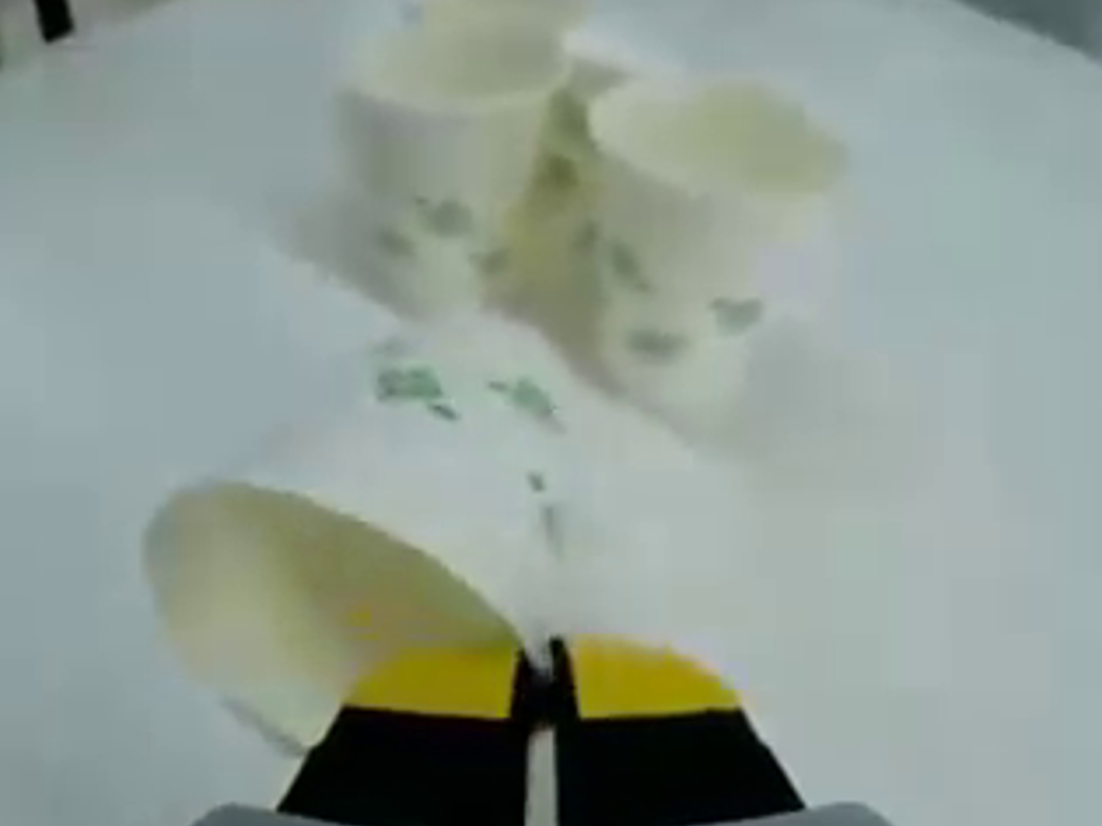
Question: How far is the table cup located at (718, 176) from me, looking through this camera (centimetres)? No need to be exact.
Answer: 18

Question: how long the table cup located at (718, 176) is (centimetres)? No need to be exact.
Answer: 10

Question: Check whether the width of the table cup located at (718, 176) is under 3.6 cm. Return a boolean.
Answer: False

